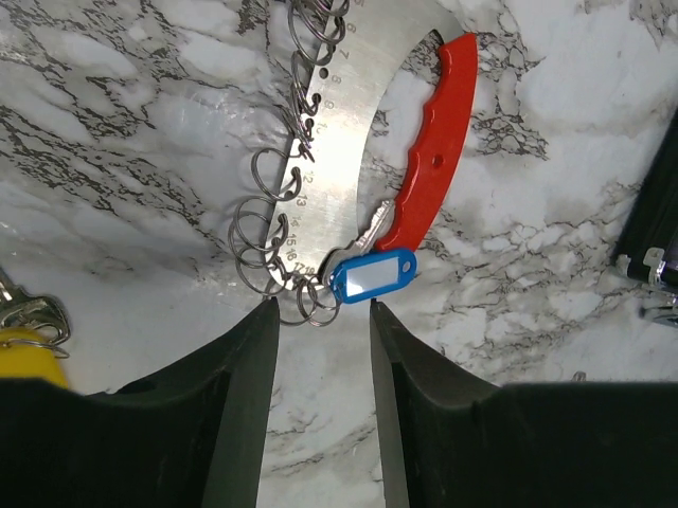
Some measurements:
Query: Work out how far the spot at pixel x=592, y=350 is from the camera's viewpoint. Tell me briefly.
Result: About 368 millimetres.
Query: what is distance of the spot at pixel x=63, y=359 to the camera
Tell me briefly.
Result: Maybe 151 millimetres.
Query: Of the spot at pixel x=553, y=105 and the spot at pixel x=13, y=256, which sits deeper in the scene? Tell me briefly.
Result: The spot at pixel x=553, y=105, I'd say.
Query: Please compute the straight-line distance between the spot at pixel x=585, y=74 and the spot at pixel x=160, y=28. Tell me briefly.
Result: Close to 236 millimetres.
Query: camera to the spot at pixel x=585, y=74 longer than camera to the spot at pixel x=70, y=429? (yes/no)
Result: yes
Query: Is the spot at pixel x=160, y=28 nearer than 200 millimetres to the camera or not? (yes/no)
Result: yes
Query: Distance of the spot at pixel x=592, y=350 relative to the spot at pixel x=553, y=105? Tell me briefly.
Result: Best guess: 237 millimetres.
